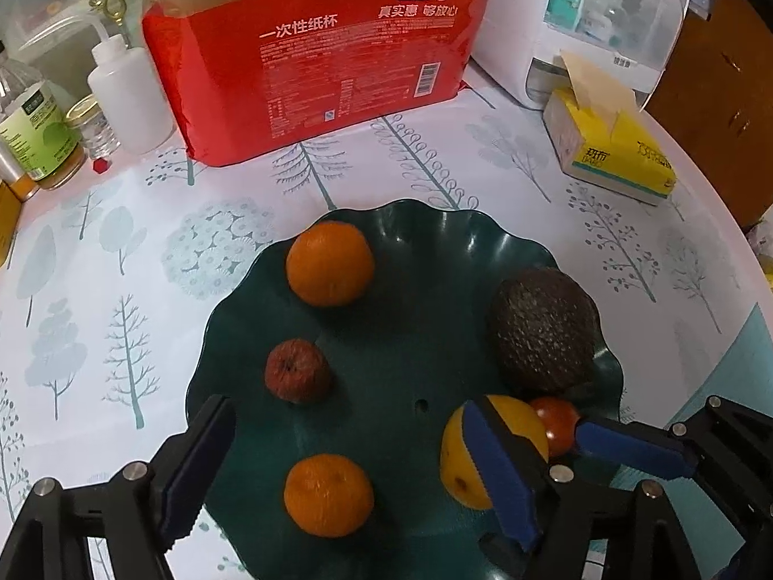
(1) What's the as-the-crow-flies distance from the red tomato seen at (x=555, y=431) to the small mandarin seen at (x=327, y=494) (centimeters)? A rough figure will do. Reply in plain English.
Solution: Taking depth into account, the red tomato seen at (x=555, y=431) and the small mandarin seen at (x=327, y=494) are 12 cm apart.
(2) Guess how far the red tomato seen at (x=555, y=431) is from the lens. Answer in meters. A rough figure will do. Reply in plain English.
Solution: Measured from the camera, the red tomato seen at (x=555, y=431) is 0.15 m away.
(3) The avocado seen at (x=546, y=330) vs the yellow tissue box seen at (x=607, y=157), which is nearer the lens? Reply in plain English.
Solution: Of the avocado seen at (x=546, y=330) and the yellow tissue box seen at (x=607, y=157), the shallower in depth is the avocado.
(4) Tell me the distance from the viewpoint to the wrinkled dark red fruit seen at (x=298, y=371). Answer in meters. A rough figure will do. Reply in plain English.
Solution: The distance from the camera to the wrinkled dark red fruit seen at (x=298, y=371) is 0.16 m.
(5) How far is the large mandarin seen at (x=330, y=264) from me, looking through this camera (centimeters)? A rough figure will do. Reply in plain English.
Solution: Relative to the camera, the large mandarin seen at (x=330, y=264) sits at a depth of 17 cm.
